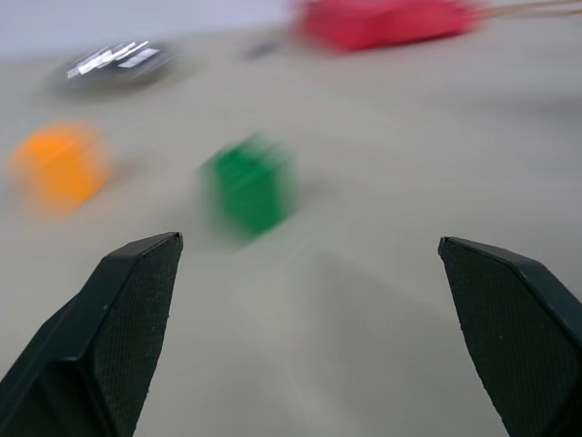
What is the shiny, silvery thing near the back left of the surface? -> A rounded, reflective metallic object
Please tell me the depth of point (x=567, y=330) as seen from the camera. I need it in inches. -> approximately 2.4 in
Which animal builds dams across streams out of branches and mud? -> A beaver
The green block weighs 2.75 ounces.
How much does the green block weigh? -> The green block weighs 2.75 ounces.
Measure the green cube near (x=248, y=184) to point (x=487, y=343), straight line. I need it in inches. -> approximately 5.2 in
Please report the distance between the lens and point (x=487, y=343). I need it in inches. -> approximately 3.2 in
Judging from the image, how far is point (x=567, y=330) from point (x=175, y=238)? I need it in inches. -> approximately 3.4 in
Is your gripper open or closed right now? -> My gripper is open, with a wide gap between its two fingers.
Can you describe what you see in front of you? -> I see a pale surface with a few blurry objects on it, including two small coloured blocks, a shiny silvery item and something red toward the back. The dark fingers of my gripper show at the lower left and lower right.
